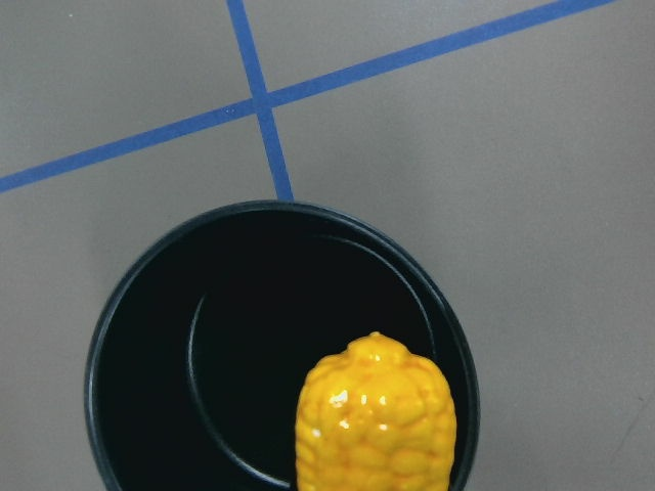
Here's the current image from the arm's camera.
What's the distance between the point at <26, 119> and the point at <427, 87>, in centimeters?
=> Approximately 26.5 centimeters.
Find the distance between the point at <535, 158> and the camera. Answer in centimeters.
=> The camera is 26.8 centimeters from the point at <535, 158>.
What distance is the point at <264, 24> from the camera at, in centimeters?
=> Maybe 29.5 centimeters.
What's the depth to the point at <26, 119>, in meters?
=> I'd say 0.319 meters.
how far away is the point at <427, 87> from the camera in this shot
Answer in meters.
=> Estimated at 0.278 meters.
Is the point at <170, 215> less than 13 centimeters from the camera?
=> No
